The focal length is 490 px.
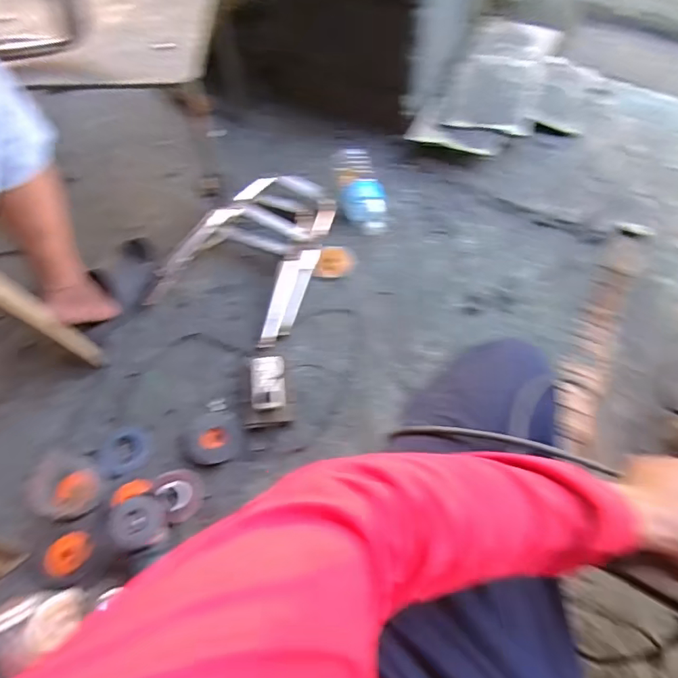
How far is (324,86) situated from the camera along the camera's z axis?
4.987 ft

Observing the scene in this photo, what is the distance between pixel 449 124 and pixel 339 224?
0.388 metres

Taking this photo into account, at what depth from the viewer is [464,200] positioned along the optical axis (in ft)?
4.001

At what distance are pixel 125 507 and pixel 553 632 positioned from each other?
2.309ft

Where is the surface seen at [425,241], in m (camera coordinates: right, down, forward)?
(0.201, -0.226, 1.130)

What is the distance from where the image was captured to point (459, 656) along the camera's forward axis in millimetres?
363

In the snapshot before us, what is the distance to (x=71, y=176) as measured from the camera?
4.020 ft

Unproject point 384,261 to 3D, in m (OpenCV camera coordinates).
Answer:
(0.103, -0.174, 1.100)

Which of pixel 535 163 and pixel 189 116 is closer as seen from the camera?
pixel 189 116

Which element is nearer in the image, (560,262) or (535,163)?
(560,262)

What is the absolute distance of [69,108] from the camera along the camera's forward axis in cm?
118.5

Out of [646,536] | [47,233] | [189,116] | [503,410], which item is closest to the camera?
[646,536]

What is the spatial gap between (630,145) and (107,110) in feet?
4.221

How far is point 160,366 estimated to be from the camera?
3.534 ft

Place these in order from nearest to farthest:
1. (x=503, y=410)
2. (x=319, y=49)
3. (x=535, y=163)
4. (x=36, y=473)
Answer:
(x=503, y=410) → (x=36, y=473) → (x=535, y=163) → (x=319, y=49)

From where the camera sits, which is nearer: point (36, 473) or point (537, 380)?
point (537, 380)

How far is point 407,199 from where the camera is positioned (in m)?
1.254

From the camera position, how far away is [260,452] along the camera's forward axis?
951 mm

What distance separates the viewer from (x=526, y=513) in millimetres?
319

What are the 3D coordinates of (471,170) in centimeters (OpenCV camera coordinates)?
(33.6, -42.5, 123.6)

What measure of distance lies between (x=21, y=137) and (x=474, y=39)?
1214 mm

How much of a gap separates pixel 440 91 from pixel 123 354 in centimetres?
103.2

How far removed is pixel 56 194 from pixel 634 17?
7.081 ft
